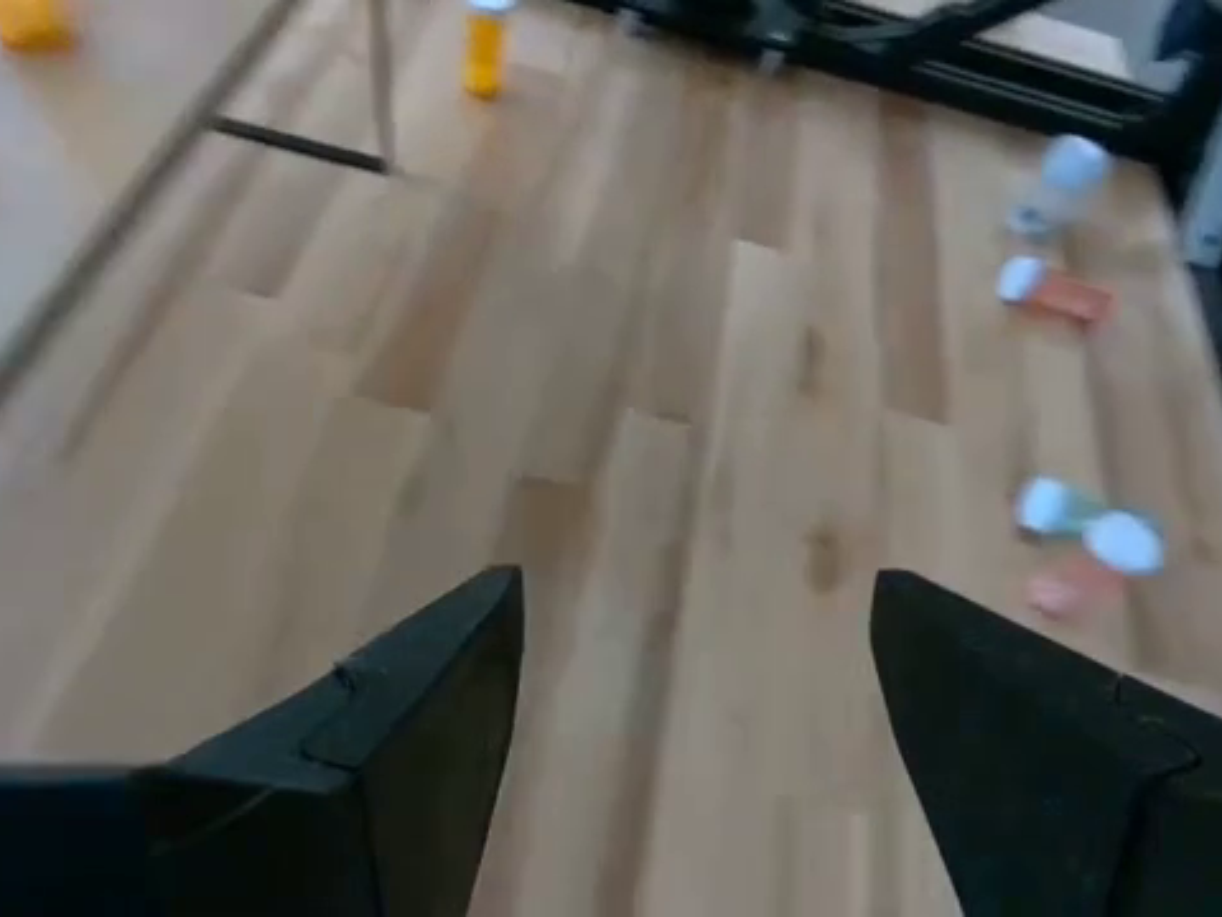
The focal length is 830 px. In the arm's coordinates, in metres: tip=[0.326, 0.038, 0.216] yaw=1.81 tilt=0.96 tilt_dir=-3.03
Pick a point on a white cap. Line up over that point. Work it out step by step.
White cap: at (1123, 538)
Spot straight below the gripper: (556, 871)
Offset right in the picture ≈ 0.230 m
Offset up in the picture ≈ 0.126 m
Picture right, in the arm's axes = (cos(yaw), sin(yaw)) = (cos(1.81), sin(1.81)) = (-0.237, 0.972)
Picture up, in the arm's axes = (-sin(yaw), cos(yaw)) = (-0.972, -0.237)
Move = offset right × picture right + offset up × picture up = 0.230 × (-0.237, 0.972) + 0.126 × (-0.972, -0.237) = (-0.177, 0.194) m
Target = tip + move = (0.326, 0.038) + (-0.177, 0.194) = (0.149, 0.232) m
Length of the move = √((-0.177)² + 0.194²) = 0.263 m
Lined up to begin with (within 0.02 m)? 0.263 ≥ 0.02, so no
